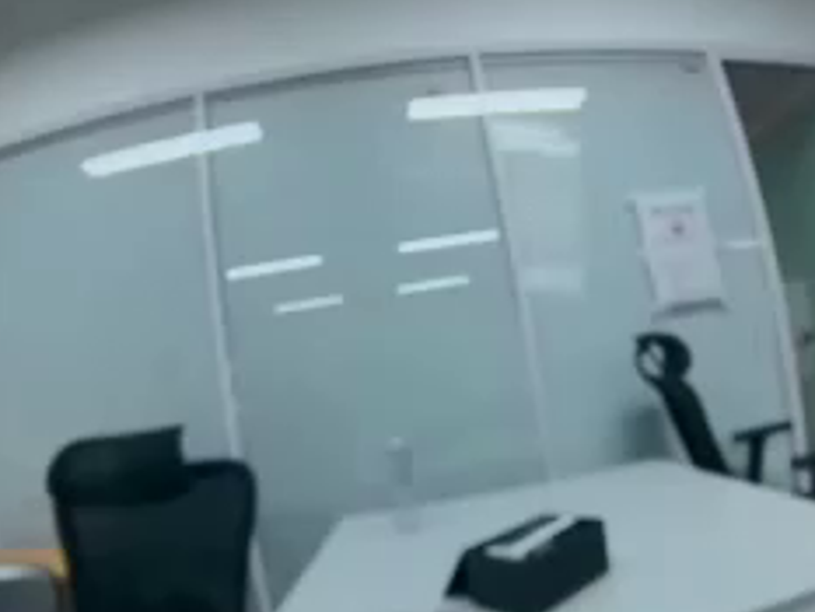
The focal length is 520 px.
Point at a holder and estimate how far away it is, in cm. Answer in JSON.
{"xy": [529, 557], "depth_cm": 69.8}
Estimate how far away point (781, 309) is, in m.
1.901
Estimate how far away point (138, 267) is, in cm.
180.0
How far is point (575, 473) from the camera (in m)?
1.821
